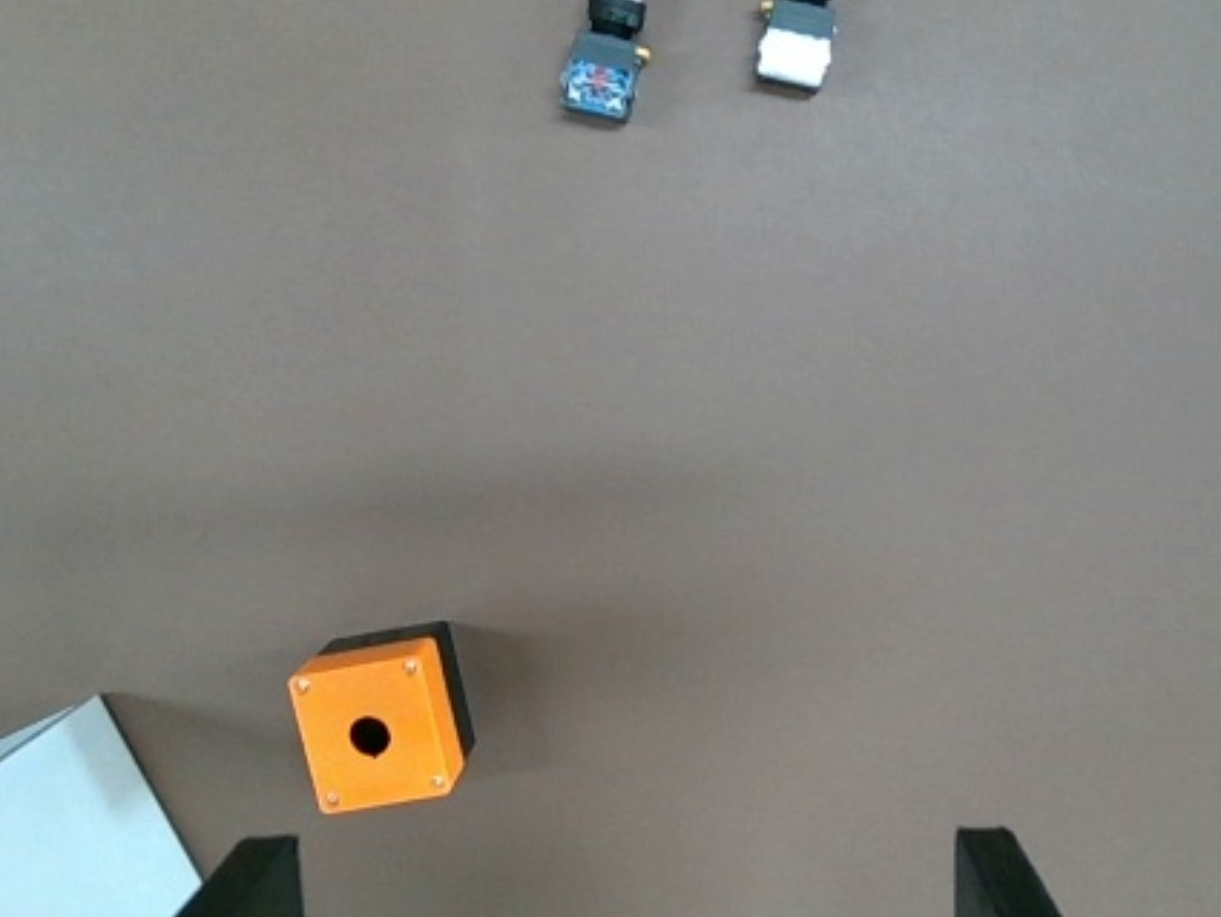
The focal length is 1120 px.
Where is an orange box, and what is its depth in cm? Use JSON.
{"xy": [380, 702], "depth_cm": 58.1}
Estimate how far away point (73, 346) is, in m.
0.616
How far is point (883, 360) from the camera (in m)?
0.611
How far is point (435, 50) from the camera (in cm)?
58.8
